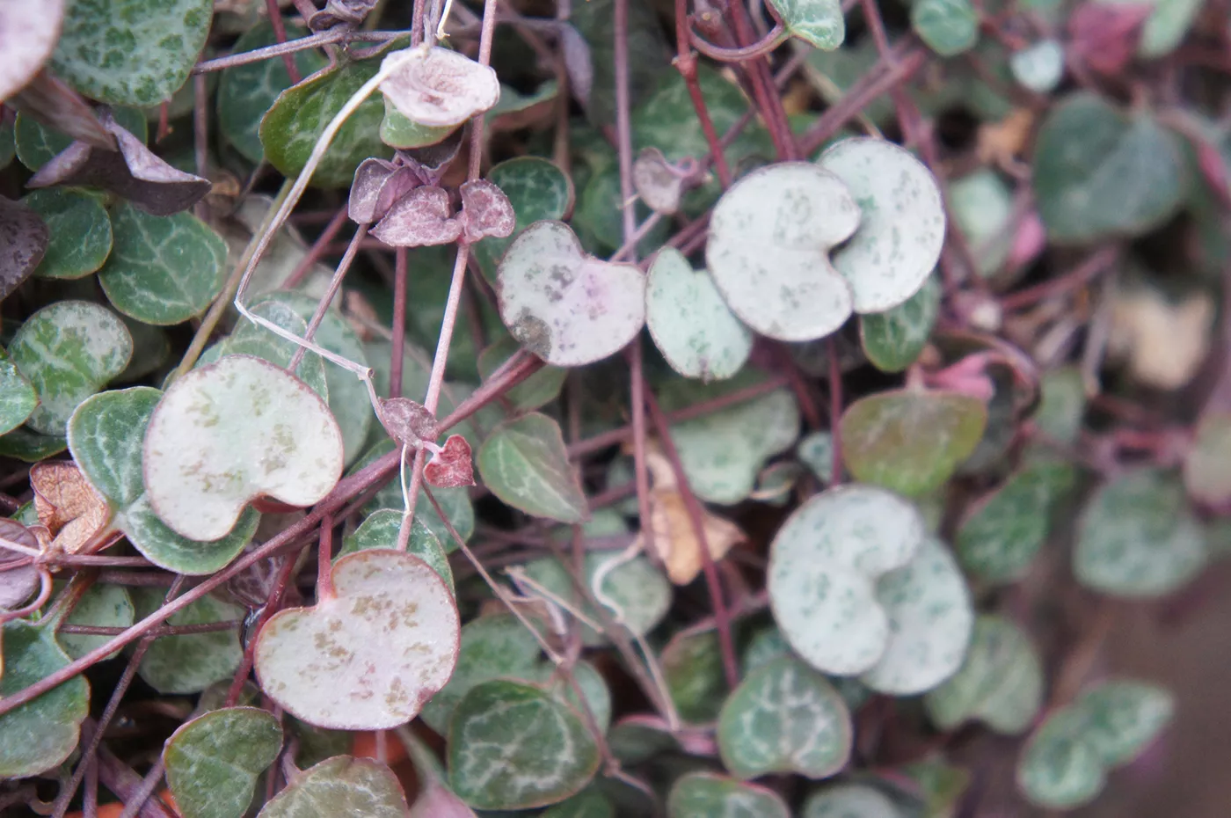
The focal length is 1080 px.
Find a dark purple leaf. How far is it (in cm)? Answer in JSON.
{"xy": [126, 172], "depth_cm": 10.4}
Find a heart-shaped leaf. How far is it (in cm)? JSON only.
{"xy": [363, 646], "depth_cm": 9.7}
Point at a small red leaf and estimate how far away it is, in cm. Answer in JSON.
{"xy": [418, 221], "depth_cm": 10.1}
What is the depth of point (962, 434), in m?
0.123
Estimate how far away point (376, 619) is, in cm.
9.7
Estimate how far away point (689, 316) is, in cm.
11.0
